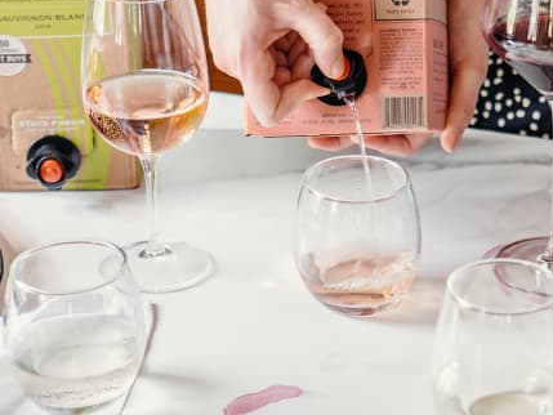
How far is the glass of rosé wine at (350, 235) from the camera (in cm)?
132.0
